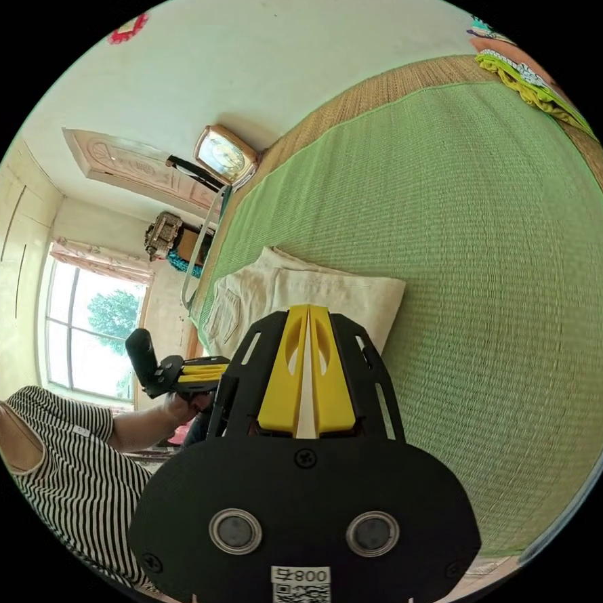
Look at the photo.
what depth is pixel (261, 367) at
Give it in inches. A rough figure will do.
3in.
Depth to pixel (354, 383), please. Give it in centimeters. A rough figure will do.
7cm.
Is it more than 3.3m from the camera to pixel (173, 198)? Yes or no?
No.
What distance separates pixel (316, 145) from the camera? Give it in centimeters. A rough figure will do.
41cm.
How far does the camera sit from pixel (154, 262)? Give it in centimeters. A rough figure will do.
217cm.
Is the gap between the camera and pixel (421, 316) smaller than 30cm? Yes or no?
Yes.
